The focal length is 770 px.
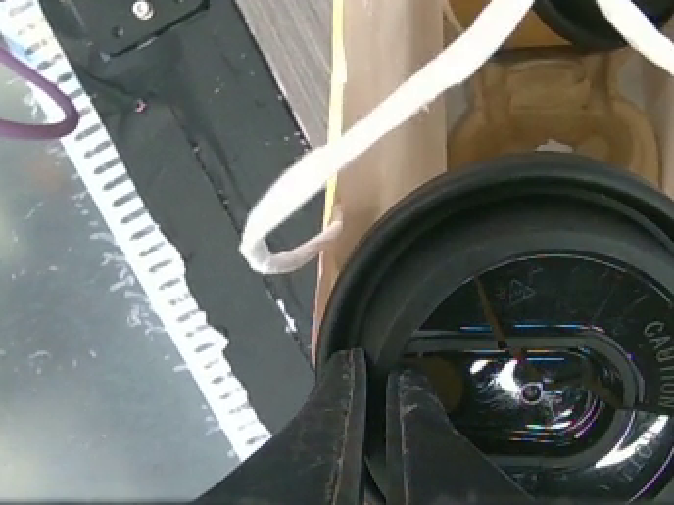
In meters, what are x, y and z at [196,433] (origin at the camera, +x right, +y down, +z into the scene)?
(-0.086, 0.113, 0.478)

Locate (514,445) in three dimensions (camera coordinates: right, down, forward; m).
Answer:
(0.035, 0.038, 0.148)

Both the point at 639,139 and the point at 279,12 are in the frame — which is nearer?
the point at 639,139

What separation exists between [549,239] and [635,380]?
33 mm

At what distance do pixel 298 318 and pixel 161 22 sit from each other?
0.606 ft

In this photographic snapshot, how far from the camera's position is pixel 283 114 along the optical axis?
17.56 inches

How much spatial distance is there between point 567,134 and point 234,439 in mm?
268

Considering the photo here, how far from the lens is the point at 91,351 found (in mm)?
478

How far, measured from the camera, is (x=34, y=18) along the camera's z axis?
1.488 feet

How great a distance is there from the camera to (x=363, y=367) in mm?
136

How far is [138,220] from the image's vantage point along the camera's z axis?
46.3 cm

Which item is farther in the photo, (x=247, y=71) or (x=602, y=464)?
(x=247, y=71)

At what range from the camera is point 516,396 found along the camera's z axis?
0.146 m

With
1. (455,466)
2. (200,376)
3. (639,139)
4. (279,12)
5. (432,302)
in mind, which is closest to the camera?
(455,466)

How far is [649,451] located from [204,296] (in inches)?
13.79

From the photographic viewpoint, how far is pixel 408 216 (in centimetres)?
14.1

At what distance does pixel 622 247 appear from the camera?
0.442 ft

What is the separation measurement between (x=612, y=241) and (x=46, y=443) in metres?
0.442

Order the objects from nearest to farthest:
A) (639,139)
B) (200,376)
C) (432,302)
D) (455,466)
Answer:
(455,466), (432,302), (639,139), (200,376)

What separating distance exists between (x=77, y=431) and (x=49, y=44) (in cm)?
23.4

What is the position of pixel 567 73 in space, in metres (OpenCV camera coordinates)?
(0.118, -0.091, 0.388)

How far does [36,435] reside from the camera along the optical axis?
1.609 feet
